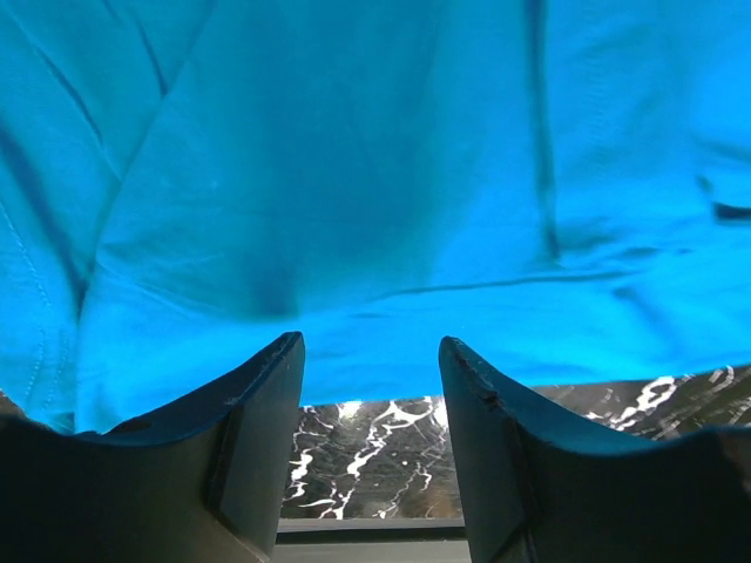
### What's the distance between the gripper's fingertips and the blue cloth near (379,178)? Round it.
2 inches

